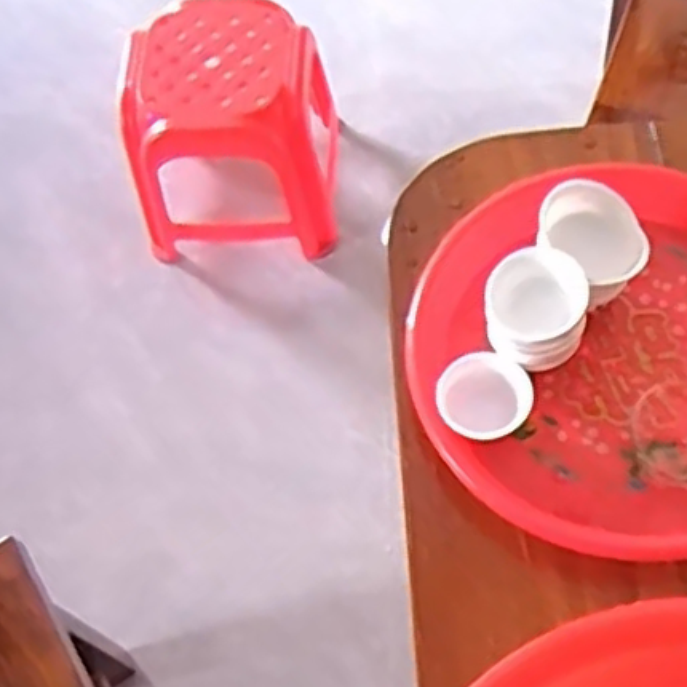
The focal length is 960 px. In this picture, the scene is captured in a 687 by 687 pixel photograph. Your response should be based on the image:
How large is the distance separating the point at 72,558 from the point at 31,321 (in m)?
0.421

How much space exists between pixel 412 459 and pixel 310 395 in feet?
2.764

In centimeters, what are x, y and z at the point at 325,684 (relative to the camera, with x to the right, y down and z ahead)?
(-2.4, 44.6, 121.7)

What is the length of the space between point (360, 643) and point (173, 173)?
2.667 ft

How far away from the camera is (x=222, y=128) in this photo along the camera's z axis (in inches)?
53.22

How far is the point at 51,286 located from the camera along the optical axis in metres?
1.578

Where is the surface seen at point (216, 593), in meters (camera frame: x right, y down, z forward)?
(-0.166, 0.329, 1.242)

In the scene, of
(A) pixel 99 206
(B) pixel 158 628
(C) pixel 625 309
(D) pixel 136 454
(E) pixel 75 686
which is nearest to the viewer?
(C) pixel 625 309

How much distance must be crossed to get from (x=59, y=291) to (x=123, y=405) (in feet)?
0.812

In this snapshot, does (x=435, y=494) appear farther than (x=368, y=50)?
No

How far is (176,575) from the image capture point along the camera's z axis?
1.271 meters

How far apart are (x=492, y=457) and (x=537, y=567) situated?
0.069 metres

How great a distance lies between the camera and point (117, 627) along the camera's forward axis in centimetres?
123.4

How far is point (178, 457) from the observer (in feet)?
4.542

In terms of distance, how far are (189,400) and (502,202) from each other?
0.903m

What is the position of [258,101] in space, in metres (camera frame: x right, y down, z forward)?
(-0.114, -0.327, 1.357)

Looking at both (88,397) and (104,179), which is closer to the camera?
(88,397)

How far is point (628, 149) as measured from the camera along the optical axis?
66.1cm

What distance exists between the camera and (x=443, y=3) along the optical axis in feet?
5.630

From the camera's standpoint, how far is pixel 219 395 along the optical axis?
4.677 ft

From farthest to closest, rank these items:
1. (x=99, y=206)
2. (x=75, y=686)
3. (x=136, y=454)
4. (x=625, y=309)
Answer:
(x=99, y=206) > (x=136, y=454) > (x=75, y=686) > (x=625, y=309)

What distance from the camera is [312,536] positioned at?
1253 millimetres

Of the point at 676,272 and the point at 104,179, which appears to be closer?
the point at 676,272
